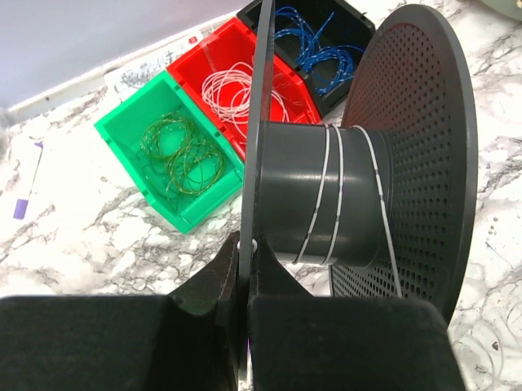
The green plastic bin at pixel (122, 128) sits four hundred thirty-nine millimetres from the camera.
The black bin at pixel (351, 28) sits four hundred thirty-four millimetres from the camera.
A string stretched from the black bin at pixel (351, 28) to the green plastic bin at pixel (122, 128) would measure three hundred forty-two millimetres.
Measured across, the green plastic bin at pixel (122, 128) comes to one hundred nineteen millimetres.
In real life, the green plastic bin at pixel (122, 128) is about one hundred eighty-three millimetres long.
